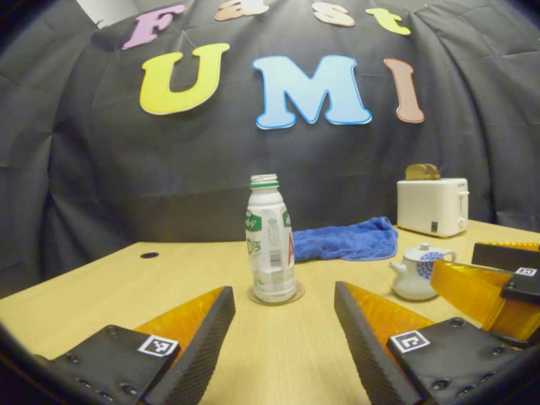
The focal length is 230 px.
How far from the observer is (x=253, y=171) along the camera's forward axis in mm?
668

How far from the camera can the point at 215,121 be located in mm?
647

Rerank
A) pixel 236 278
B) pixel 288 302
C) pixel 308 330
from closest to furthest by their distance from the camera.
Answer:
pixel 308 330 → pixel 288 302 → pixel 236 278

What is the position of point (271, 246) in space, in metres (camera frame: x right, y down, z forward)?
(0.001, 0.065, 0.286)

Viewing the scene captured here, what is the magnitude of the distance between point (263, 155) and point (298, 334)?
55.8 cm

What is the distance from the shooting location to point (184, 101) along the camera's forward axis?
2.061 feet

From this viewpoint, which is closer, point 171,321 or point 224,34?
point 171,321

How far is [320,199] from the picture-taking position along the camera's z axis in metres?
0.682

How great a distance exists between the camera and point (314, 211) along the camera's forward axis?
0.685 meters

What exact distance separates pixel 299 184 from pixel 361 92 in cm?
44.2

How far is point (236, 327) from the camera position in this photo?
0.249 meters

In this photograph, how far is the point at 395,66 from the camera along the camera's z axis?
62.4 centimetres

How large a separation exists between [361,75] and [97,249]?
1249 mm

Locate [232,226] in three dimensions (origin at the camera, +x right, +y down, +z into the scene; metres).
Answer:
(-0.117, 0.085, 0.691)

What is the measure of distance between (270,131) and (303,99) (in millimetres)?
169

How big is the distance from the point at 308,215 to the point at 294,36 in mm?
765

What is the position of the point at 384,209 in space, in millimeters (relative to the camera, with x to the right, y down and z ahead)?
(387, 29, 689)

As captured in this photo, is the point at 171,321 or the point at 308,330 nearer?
the point at 171,321

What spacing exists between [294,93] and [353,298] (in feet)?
2.309

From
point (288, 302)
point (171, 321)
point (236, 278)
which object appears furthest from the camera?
point (236, 278)

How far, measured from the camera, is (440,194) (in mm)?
447

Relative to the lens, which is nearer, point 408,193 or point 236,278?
point 236,278

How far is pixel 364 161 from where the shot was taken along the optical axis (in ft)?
2.209
